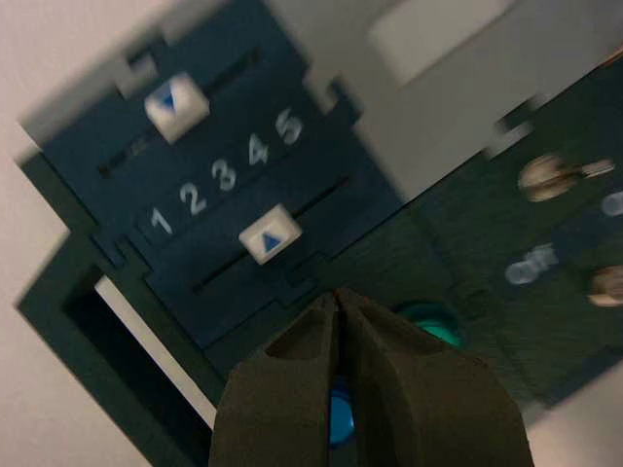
The depth of point (225, 112) is fifteen centimetres.
Seen from the camera, point (33, 320) lies at a depth of sixteen centimetres.
Point (247, 157) sits sixteen centimetres from the camera.
Weighing point (198, 117) against point (31, 64) for camera distance, the nearer is point (198, 117).
